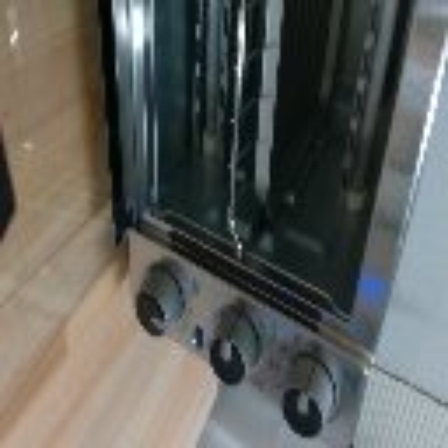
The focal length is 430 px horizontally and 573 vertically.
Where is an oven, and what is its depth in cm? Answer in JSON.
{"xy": [260, 211], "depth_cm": 35.3}
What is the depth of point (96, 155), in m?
0.319
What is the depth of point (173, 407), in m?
0.584
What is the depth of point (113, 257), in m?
0.373
